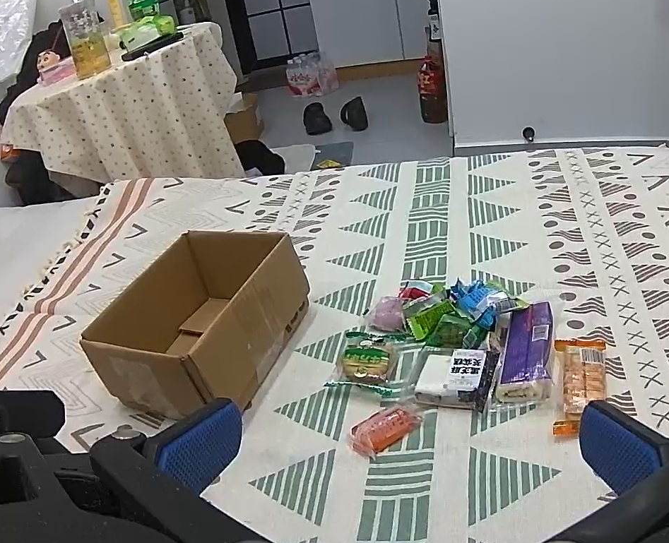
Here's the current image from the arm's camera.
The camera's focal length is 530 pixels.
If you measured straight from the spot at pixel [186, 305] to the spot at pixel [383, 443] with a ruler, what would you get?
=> Approx. 31.8 centimeters
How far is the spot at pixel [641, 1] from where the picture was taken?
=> Approx. 131.4 centimeters
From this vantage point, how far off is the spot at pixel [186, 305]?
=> Approx. 62.9 centimeters
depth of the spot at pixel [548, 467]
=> Approx. 36.1 centimeters
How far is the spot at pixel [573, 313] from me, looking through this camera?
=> Approx. 50.6 centimeters
